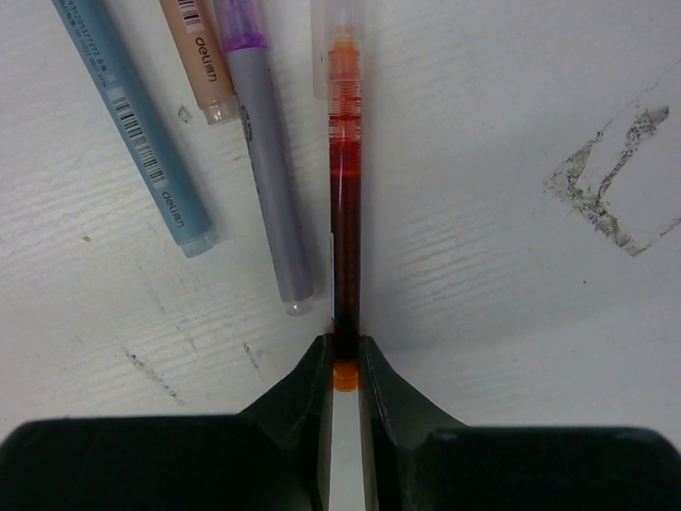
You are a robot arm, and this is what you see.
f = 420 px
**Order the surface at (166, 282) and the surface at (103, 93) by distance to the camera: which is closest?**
The surface at (103, 93)

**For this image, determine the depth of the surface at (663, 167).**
13.4 centimeters

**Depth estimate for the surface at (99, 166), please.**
13.1 centimeters

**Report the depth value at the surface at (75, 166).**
13.1 centimeters

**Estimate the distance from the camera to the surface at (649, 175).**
13.4 centimeters

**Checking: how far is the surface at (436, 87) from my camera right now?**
12.5 centimeters

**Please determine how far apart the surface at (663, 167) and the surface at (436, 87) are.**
7.9 centimeters

